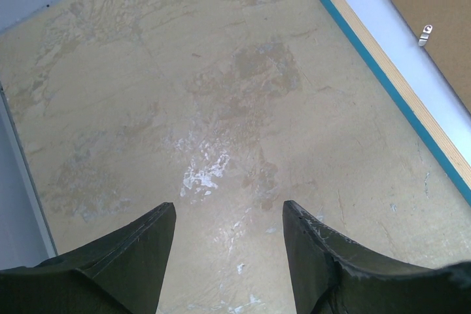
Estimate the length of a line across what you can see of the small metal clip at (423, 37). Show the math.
Actual span ≈ 3.0 cm
Edge pixels: (420, 46), (429, 24)
Span in the image = √((429 − 420)² + (46 − 24)²) = 24 px
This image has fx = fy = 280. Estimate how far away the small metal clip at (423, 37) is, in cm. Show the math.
Depth = focal length × actual span / span in the image = 280 × 3.0 / 24 = 35.0 cm
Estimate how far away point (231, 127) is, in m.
0.359
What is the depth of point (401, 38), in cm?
34.3
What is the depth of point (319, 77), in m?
0.351
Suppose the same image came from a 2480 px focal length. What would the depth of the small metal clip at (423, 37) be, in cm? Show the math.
Depth = focal length × actual span / span in the image = 2480 × 3.0 / 24 = 310.0 cm
